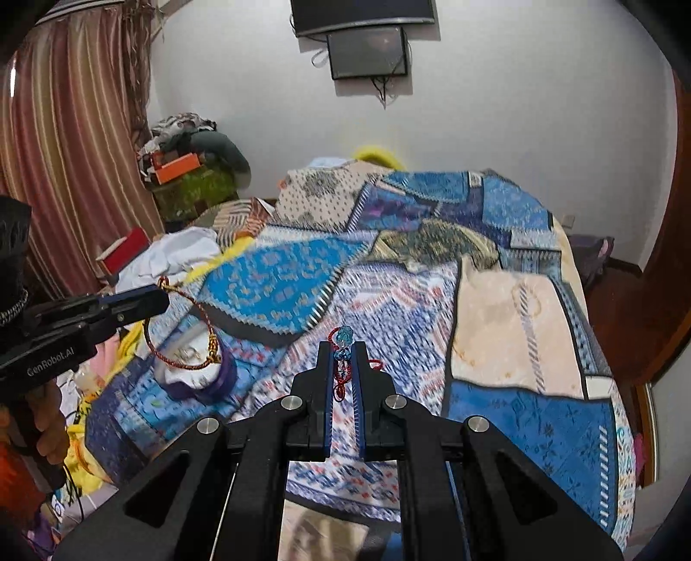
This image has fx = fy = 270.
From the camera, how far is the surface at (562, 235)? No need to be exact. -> Around 494 mm.
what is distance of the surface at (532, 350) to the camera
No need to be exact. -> Around 231 mm.
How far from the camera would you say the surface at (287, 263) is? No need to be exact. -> Around 437 mm.
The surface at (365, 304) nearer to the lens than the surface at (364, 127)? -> Yep.
